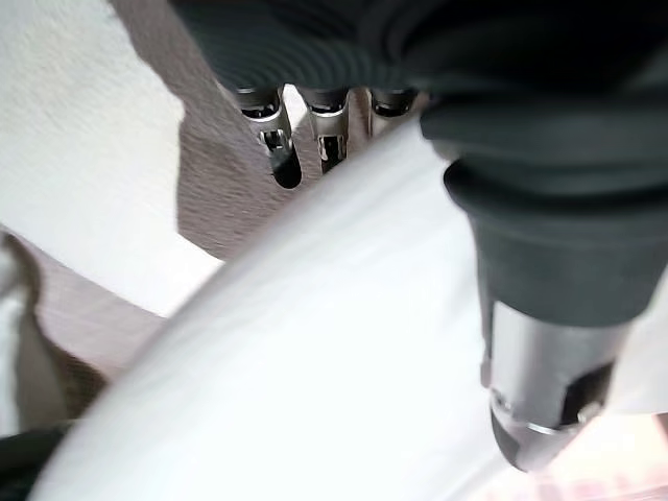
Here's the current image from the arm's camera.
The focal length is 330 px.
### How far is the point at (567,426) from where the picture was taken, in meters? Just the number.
0.102

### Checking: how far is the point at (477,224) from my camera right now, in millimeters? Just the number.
72

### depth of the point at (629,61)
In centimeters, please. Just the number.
4.5

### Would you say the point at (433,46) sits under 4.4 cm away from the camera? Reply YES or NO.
NO

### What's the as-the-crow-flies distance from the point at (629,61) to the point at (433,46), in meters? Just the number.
0.028

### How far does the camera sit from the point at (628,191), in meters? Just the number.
0.054

